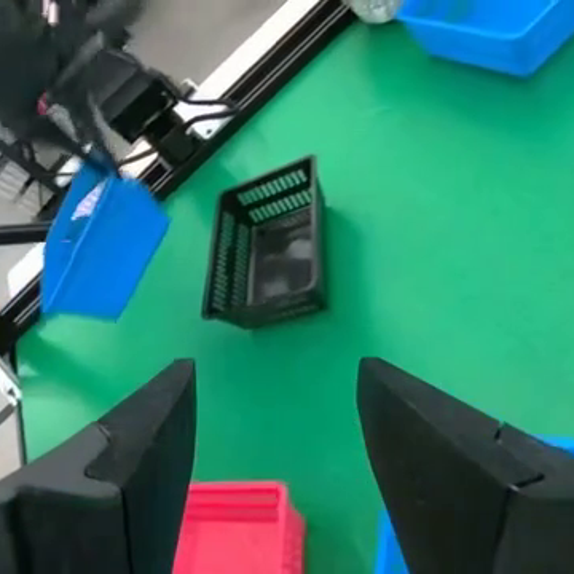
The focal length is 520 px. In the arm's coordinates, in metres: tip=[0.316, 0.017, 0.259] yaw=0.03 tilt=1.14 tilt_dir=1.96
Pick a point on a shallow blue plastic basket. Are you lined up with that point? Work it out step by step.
Shallow blue plastic basket: pixel (109, 225)
Going straight down, the gripper lands at: (540, 566)
Gap right in the picture ≈ -0.184 m
Gap up in the picture ≈ 0.218 m
Picture right, in the arm's axes = (cos(yaw), sin(yaw)) = (cos(0.03), sin(0.03)) = (1.000, 0.030)
Picture up, in the arm's axes = (-sin(yaw), cos(yaw)) = (-0.030, 1.000)
Move = gap right × picture right + gap up × picture up = -0.184 × (1.000, 0.030) + 0.218 × (-0.030, 1.000) = (-0.191, 0.212) m
Target = tip + move = (0.316, 0.017) + (-0.191, 0.212) = (0.125, 0.229) m
Distance to move = √((-0.191)² + 0.212²) = 0.285 m
Lined up (within 0.02 m)? 0.285 ≥ 0.02, so no
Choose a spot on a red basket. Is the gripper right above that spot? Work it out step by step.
Red basket: pixel (244, 528)
Going straight down, the gripper lands at: (540, 566)
Gap right in the picture ≈ -0.187 m
Gap up in the picture ≈ 0.043 m
Picture right, in the arm's axes = (cos(yaw), sin(yaw)) = (cos(0.03), sin(0.03)) = (1.000, 0.030)
Picture up, in the arm's axes = (-sin(yaw), cos(yaw)) = (-0.030, 1.000)
Move = gap right × picture right + gap up × picture up = -0.187 × (1.000, 0.030) + 0.043 × (-0.030, 1.000) = (-0.188, 0.037) m
Target = tip + move = (0.316, 0.017) + (-0.188, 0.037) = (0.128, 0.054) m
Distance to move = √((-0.188)² + 0.037²) = 0.192 m
Lined up (within 0.02 m)? 0.192 ≥ 0.02, so no
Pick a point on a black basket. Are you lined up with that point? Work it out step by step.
Black basket: pixel (265, 273)
Going straight down, the gripper lands at: (540, 566)
Gap right in the picture ≈ -0.158 m
Gap up in the picture ≈ 0.275 m
Picture right, in the arm's axes = (cos(yaw), sin(yaw)) = (cos(0.03), sin(0.03)) = (1.000, 0.030)
Picture up, in the arm's axes = (-sin(yaw), cos(yaw)) = (-0.030, 1.000)
Move = gap right × picture right + gap up × picture up = -0.158 × (1.000, 0.030) + 0.275 × (-0.030, 1.000) = (-0.166, 0.270) m
Target = tip + move = (0.316, 0.017) + (-0.166, 0.270) = (0.150, 0.287) m
Distance to move = √((-0.166)² + 0.270²) = 0.317 m
Lined up (within 0.02 m)? 0.317 ≥ 0.02, so no
